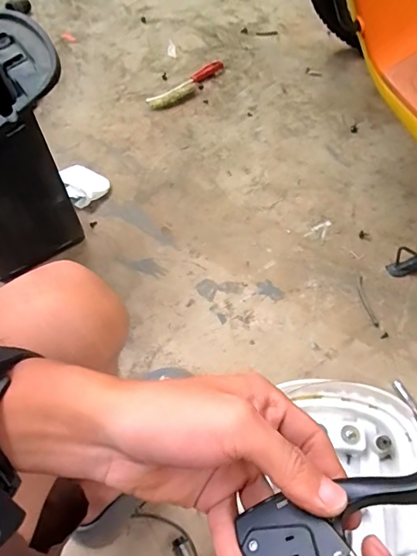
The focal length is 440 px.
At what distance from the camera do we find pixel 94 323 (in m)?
0.306

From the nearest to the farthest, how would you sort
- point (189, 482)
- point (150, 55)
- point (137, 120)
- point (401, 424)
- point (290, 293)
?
point (189, 482)
point (401, 424)
point (290, 293)
point (137, 120)
point (150, 55)

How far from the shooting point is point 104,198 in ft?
3.105

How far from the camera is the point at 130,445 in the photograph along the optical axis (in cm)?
20.9

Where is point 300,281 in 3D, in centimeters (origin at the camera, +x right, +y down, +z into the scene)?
(17.2, 0.6, 81.5)

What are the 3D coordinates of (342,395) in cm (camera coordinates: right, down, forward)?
(21.0, 18.5, 68.1)

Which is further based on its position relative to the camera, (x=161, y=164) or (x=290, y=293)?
(x=161, y=164)

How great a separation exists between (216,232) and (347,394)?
1.304 feet

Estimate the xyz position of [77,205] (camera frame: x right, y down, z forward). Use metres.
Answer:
(-0.276, -0.152, 0.928)

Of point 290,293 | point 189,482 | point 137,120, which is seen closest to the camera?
point 189,482

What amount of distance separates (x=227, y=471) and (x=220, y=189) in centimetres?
76.5

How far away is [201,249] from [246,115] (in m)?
0.407

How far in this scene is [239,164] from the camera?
3.198 ft

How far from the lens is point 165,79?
3.757 feet

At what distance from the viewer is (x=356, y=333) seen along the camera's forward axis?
0.757 m

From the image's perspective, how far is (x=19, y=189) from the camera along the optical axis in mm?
677

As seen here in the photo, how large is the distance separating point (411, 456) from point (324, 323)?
0.247 m

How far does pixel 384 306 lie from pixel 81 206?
2.085 ft

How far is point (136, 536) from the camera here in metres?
0.619

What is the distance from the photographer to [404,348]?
0.733m

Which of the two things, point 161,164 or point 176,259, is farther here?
point 161,164

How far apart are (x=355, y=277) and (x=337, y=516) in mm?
660

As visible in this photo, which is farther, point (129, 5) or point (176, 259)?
point (129, 5)
